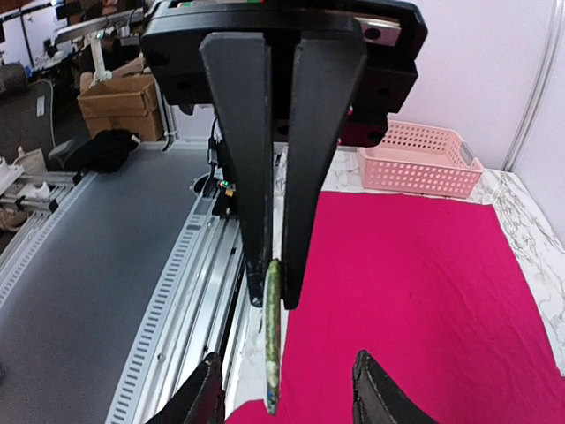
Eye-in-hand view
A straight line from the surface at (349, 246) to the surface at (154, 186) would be 18.1 in long.
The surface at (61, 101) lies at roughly 111.5 in from the camera.
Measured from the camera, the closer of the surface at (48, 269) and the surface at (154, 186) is the surface at (48, 269).
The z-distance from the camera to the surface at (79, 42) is 106.1 in.
